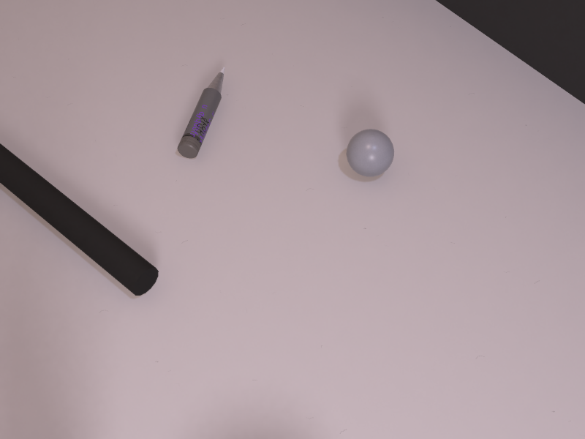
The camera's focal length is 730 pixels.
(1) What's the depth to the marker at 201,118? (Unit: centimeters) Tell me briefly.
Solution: 63.5 cm or so.
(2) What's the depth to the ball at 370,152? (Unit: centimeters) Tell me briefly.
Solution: 59.0 cm or so.
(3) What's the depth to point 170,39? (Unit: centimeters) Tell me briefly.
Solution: 72.6 cm or so.
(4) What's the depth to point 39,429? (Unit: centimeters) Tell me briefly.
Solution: 48.2 cm or so.
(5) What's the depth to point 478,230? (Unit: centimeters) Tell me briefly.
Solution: 58.8 cm or so.
